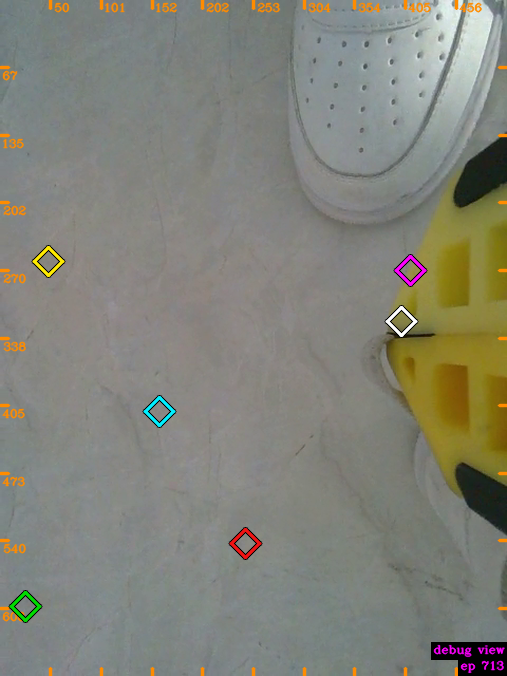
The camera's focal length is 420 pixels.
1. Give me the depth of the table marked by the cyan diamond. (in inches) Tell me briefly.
It's about 10.7 inches away.
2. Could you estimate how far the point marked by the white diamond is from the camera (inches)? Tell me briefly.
That's 3.3 inches.
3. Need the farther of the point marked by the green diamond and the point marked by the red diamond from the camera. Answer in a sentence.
The point marked by the green diamond lies farther out.
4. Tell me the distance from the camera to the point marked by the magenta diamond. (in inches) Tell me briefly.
I'd say 3.1 inches.
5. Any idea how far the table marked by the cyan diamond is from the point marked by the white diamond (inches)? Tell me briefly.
I'd say 8.5 inches.
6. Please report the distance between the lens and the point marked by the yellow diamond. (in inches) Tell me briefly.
That's 11.3 inches.
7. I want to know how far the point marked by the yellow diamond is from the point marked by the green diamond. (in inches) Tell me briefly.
10.2 inches
